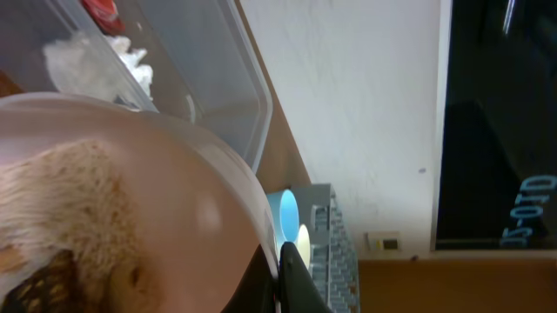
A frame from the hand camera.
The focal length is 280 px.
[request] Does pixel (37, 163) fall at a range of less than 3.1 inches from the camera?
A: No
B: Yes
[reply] A
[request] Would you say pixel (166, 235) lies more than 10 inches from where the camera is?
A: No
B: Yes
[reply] A
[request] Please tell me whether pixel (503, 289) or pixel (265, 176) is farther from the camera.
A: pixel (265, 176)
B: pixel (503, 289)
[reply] B
